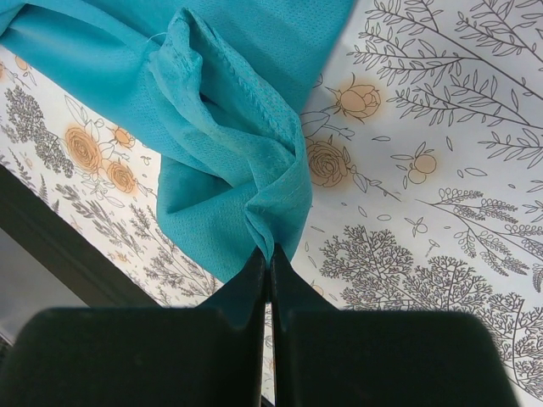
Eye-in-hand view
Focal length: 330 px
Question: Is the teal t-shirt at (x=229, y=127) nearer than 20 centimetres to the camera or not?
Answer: Yes

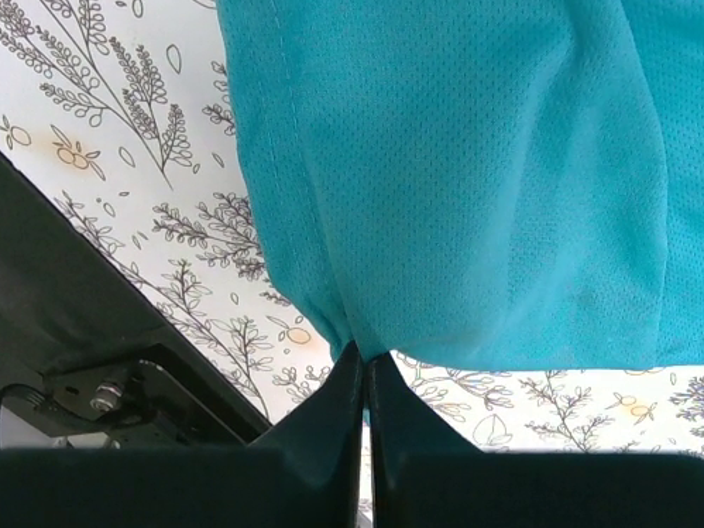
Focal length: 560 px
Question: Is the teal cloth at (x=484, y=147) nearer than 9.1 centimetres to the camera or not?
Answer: No

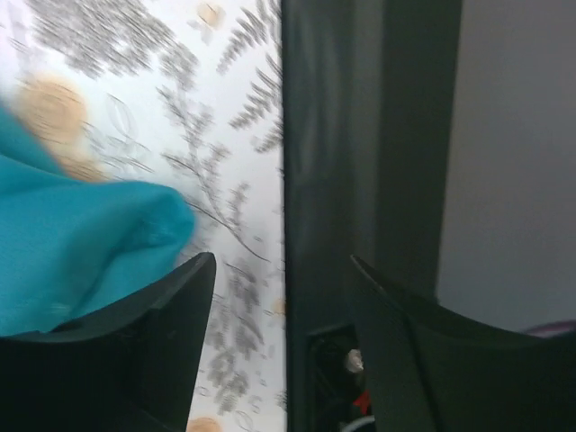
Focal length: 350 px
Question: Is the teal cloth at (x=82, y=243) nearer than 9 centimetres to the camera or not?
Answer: No

